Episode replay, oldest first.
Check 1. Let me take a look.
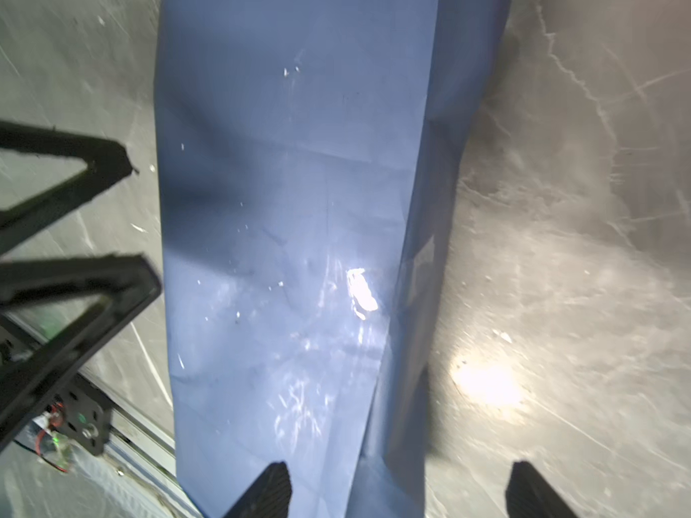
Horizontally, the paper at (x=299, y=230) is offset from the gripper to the left.
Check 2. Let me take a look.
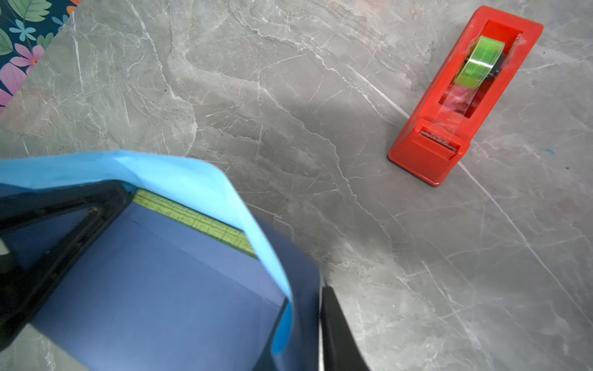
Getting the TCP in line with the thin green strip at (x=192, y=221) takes 2.6 inches to the left and 0.6 inches up.
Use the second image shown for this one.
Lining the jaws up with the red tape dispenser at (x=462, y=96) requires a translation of 5.6 inches to the right and 2.6 inches up.
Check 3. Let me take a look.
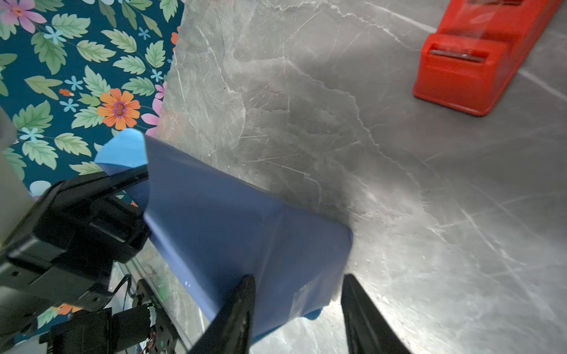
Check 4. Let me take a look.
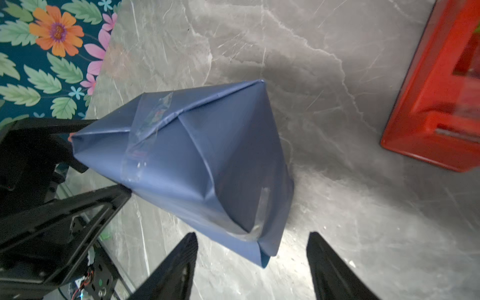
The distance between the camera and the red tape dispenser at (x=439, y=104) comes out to 4.6 inches.
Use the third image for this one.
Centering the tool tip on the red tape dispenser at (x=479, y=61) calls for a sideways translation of 4.5 inches to the right.
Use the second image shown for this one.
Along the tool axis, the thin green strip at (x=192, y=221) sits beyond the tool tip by 1.3 inches.
